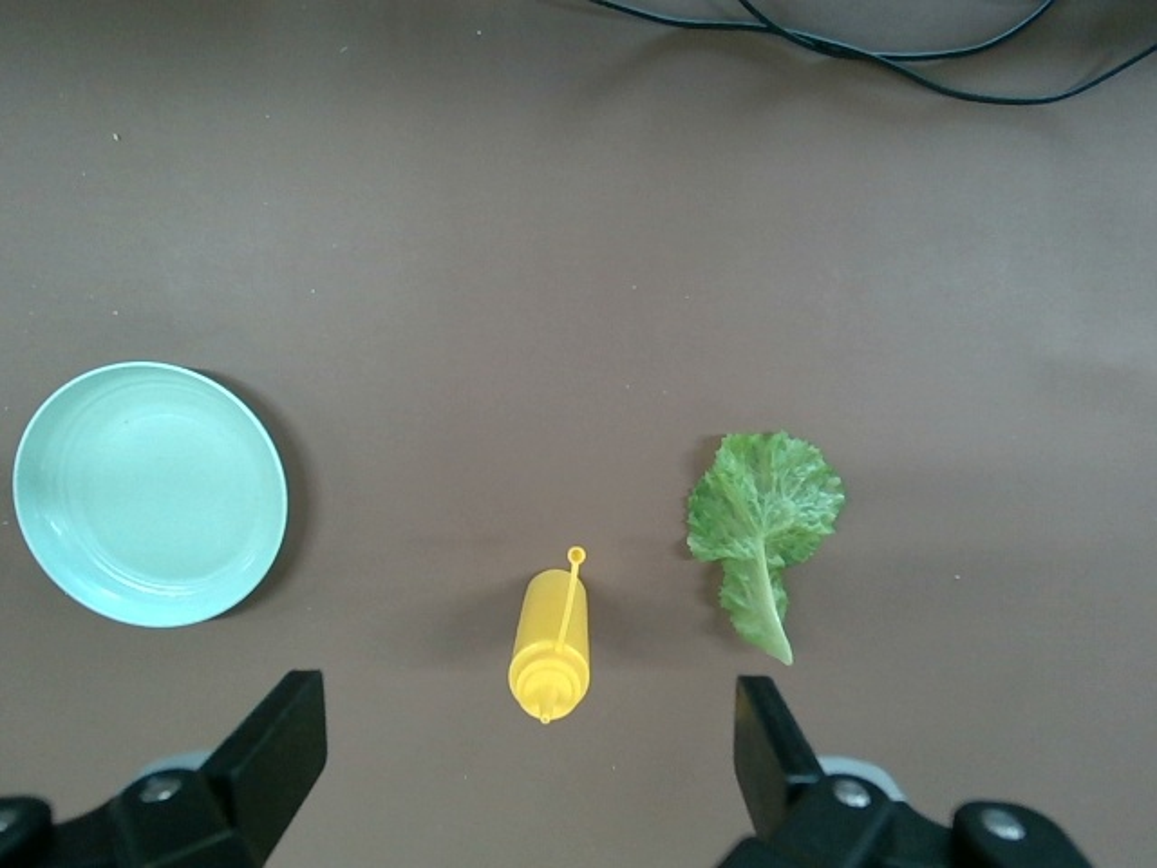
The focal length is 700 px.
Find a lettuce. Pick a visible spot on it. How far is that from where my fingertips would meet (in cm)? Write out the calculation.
Where the fingertips would meet: at (536, 691), depth ≈ 16.4 cm
Lettuce: at (765, 525), depth ≈ 52.4 cm
Forward = object depth − fingertip depth = 52.4 − 16.4 = 36.0 cm
Right of the fingertips ≈ 14.8 cm
Down from the fingertips ≈ 0.6 cm
Straight-line distance = √(forward² + right² + down²) = √(36.0² + 14.8² + 0.6²) = 38.9 cm
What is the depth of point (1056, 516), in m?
0.55
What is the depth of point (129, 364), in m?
0.50
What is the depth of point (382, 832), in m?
0.57
